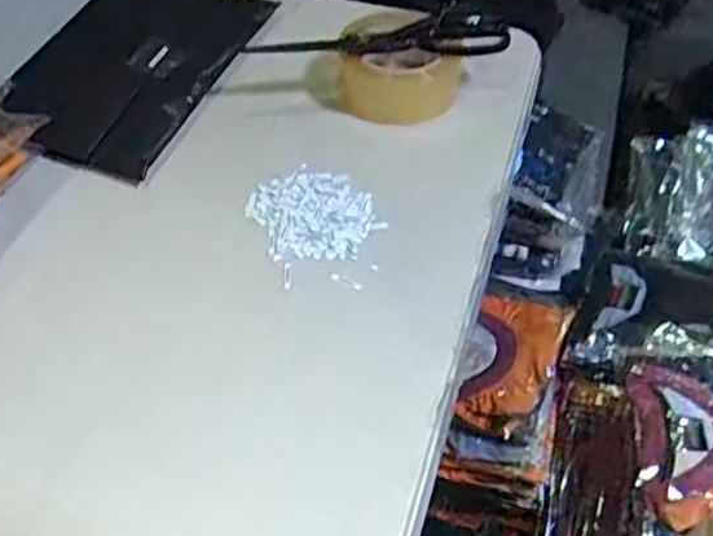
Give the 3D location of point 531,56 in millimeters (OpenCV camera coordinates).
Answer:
(164, -200, 747)

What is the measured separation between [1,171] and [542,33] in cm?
126.5

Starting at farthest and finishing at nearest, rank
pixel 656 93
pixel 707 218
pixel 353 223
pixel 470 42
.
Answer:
pixel 656 93, pixel 707 218, pixel 470 42, pixel 353 223

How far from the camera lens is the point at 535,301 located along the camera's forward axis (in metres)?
1.020

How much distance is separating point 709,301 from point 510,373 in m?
0.241

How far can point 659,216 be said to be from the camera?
1.116 metres

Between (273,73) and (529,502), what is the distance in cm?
55.3

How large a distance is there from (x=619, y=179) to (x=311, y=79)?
1.916 feet

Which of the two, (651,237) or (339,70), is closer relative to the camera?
(339,70)

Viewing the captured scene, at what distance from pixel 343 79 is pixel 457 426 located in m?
0.417

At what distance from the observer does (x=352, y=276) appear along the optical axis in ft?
1.948

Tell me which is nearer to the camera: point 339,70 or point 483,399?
point 339,70

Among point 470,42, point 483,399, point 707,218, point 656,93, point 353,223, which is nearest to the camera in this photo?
point 353,223

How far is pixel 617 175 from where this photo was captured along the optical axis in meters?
1.131

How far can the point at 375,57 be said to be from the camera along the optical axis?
729 mm

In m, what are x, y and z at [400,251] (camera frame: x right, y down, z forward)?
(0.034, -0.013, 0.617)

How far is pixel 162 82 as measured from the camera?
0.747 metres

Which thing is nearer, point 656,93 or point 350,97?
point 350,97

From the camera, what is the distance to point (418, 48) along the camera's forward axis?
0.710 m

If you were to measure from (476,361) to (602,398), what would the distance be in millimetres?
152

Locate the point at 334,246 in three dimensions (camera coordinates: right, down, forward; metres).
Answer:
(-0.018, -0.017, 0.613)

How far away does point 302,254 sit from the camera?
1.997 ft

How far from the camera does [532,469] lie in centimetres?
86.7
